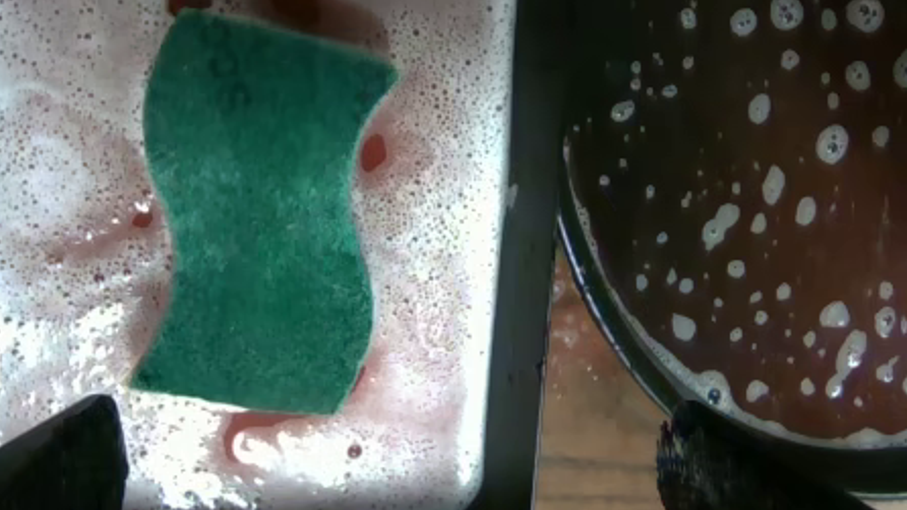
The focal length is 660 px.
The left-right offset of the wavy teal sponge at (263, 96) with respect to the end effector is 38 mm to the left.
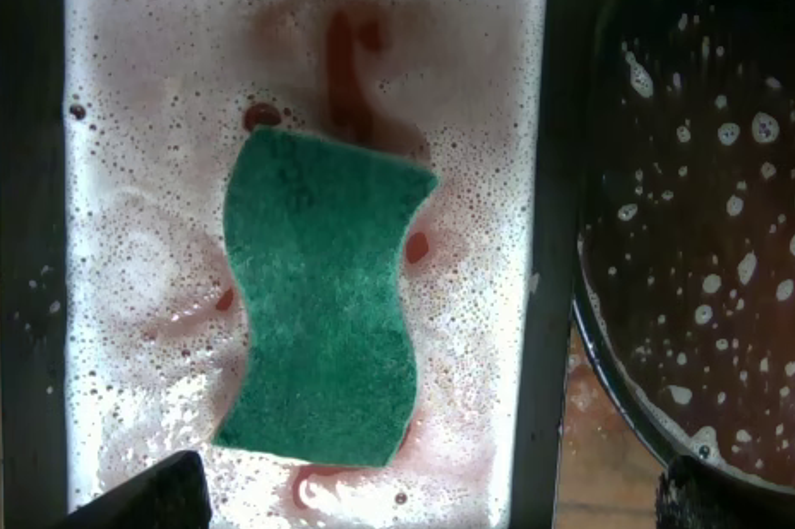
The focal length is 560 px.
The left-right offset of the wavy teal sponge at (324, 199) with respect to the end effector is 38 mm to the left.
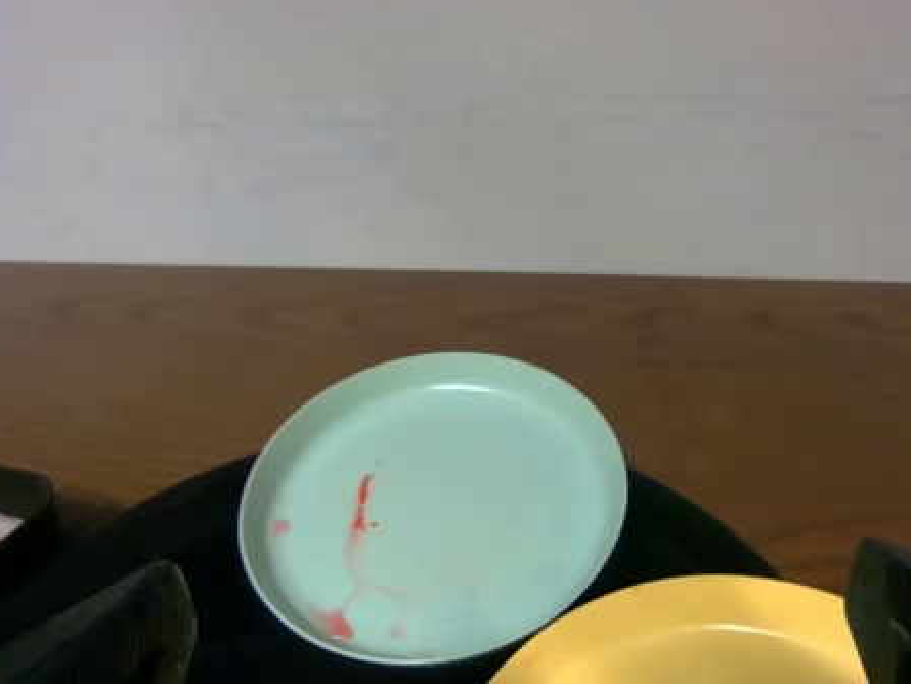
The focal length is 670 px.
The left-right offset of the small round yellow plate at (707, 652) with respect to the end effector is 83 mm to the right.
